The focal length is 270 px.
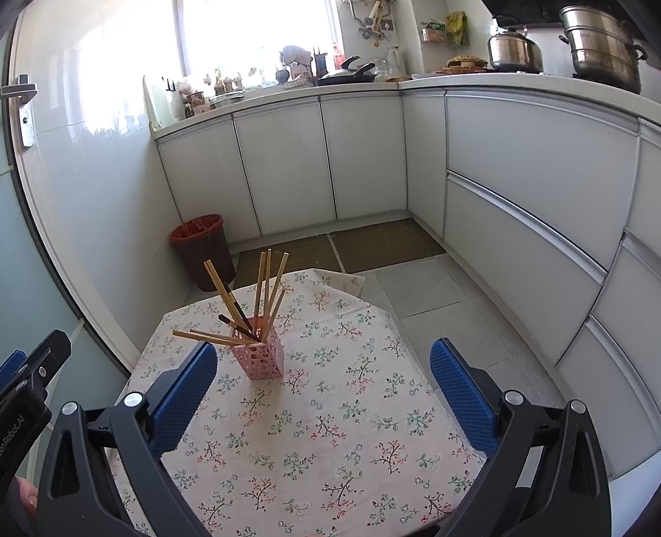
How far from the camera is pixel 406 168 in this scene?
1.280 meters

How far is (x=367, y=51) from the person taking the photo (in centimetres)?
131.3

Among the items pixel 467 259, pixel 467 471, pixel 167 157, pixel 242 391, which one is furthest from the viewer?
pixel 167 157

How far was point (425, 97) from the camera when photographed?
87.8 centimetres

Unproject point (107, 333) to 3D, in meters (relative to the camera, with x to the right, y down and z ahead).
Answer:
(-0.515, 0.149, 0.439)

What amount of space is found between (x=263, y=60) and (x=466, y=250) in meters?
1.671

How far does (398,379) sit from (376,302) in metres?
0.555

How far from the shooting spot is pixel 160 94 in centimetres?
95.7

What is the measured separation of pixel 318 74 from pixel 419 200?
3.396 ft

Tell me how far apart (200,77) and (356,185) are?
1294 mm

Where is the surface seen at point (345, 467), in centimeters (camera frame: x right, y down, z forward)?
(2.3, 29.0, 31.0)

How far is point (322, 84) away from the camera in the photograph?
115.3 cm

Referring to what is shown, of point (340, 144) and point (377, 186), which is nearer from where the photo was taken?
point (340, 144)

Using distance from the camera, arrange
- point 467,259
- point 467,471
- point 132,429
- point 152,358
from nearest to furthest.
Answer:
point 132,429, point 467,471, point 152,358, point 467,259

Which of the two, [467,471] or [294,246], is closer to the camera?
[467,471]

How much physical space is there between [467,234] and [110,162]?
1329 mm

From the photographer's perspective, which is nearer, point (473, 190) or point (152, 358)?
point (152, 358)

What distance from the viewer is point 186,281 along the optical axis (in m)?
1.167

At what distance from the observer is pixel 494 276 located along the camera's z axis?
785 mm

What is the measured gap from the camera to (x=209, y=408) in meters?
0.409

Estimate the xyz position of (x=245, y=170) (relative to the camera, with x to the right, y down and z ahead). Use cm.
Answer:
(-39.7, -46.4, 115.2)

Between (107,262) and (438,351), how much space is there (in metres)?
0.897

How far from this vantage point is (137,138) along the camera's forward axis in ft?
2.631
